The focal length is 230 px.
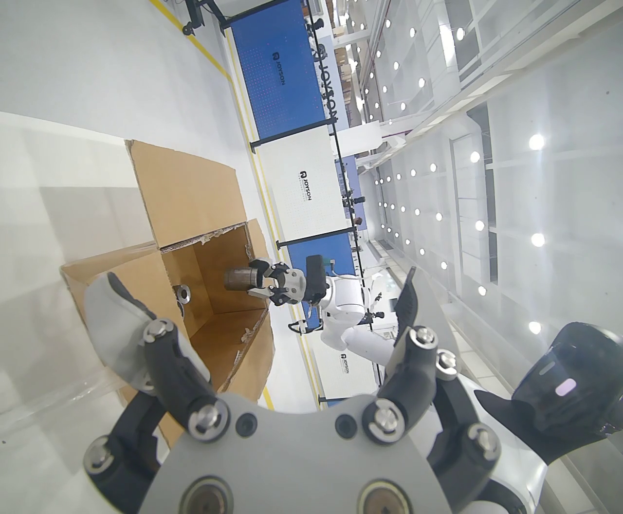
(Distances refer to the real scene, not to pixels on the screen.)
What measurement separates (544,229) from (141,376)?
536.4 cm

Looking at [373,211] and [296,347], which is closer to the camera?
[296,347]

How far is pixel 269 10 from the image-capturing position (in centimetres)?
263.6

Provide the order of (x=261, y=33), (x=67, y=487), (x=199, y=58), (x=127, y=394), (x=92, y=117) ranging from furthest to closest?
1. (x=261, y=33)
2. (x=199, y=58)
3. (x=92, y=117)
4. (x=127, y=394)
5. (x=67, y=487)

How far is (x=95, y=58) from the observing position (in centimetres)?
103.4

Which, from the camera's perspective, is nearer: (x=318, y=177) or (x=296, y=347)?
(x=318, y=177)

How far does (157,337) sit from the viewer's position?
0.265 ft

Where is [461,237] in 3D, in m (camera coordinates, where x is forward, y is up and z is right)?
(5.282, 0.557, 3.793)

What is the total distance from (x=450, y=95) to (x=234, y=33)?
4.250 meters

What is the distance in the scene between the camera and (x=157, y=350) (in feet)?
0.251

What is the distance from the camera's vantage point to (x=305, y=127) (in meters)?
2.902

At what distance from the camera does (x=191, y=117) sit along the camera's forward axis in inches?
71.66

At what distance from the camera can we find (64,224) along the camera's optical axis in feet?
1.004

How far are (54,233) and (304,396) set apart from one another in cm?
380.1

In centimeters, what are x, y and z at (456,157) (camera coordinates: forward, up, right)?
(502.3, 230.0, 353.4)

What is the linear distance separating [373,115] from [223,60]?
5.623 meters

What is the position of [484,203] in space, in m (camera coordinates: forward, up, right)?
(4.558, 1.167, 3.778)

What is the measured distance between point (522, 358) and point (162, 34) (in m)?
6.614

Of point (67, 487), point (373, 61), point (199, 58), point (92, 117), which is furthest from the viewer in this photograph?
point (373, 61)

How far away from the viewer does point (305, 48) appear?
8.809 feet

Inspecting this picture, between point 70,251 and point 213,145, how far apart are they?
213.3cm

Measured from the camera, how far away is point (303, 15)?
2597 mm

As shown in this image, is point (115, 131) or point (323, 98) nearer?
point (115, 131)
